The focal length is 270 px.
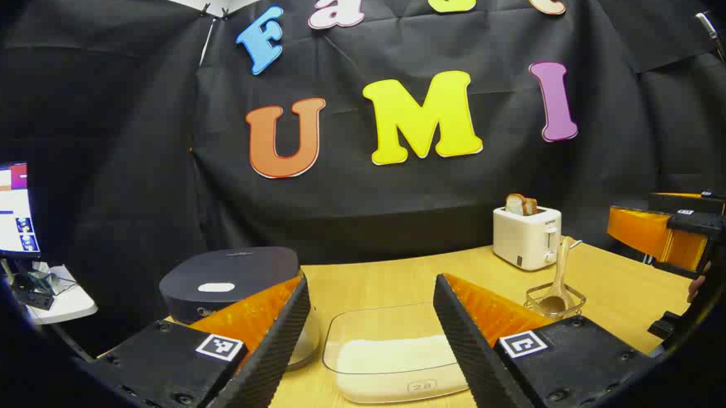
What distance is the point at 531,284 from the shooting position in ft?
1.55

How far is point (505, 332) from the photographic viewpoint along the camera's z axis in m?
0.08

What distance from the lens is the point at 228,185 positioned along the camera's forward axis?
0.89 metres

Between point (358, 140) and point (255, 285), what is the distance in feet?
2.04

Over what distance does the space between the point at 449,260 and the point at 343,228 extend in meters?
0.35

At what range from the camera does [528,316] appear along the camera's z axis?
0.292ft

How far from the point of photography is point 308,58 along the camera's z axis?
80.6 cm

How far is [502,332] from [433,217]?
708mm

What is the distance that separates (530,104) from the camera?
597 mm

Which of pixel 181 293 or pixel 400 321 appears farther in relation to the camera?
pixel 400 321

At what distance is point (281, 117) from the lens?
0.85m

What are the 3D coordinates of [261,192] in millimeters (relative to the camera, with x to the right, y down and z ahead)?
(-358, -38, 871)

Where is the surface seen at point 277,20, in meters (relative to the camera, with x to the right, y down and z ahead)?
(-0.382, -0.858, 0.798)

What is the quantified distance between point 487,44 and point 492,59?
0.06m

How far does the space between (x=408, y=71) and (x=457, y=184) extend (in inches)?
16.80

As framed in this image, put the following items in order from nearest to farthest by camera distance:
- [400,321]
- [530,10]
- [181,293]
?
[181,293] < [400,321] < [530,10]

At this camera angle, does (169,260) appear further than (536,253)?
Yes

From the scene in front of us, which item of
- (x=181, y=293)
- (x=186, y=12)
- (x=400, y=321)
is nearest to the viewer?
(x=181, y=293)

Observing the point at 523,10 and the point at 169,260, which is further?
the point at 169,260

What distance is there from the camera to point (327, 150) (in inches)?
32.40

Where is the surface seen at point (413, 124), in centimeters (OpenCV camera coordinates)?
(15.2, -26.6, 73.7)

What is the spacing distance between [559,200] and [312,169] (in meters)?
0.81

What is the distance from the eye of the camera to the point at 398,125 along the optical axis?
752 mm
